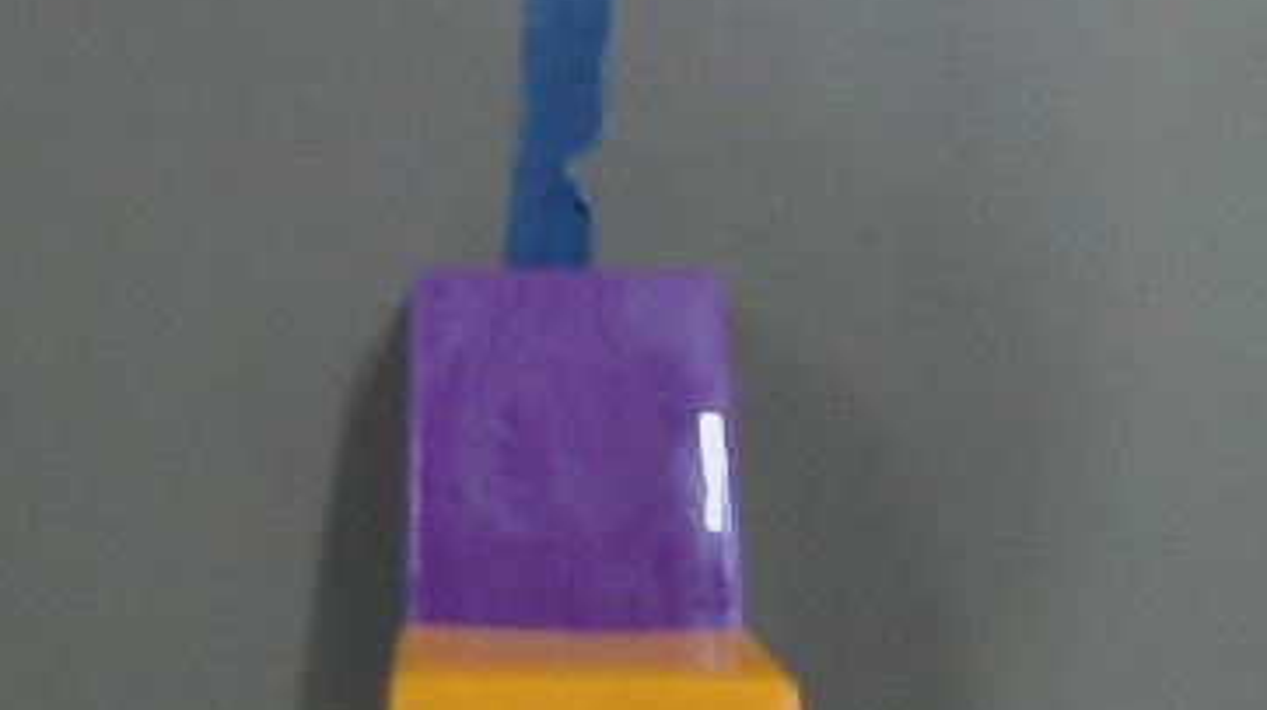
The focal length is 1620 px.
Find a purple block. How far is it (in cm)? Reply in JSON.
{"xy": [568, 389], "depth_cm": 15.5}
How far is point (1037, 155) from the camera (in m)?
0.18
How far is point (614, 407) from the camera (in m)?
0.15
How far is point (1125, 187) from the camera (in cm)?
18.3
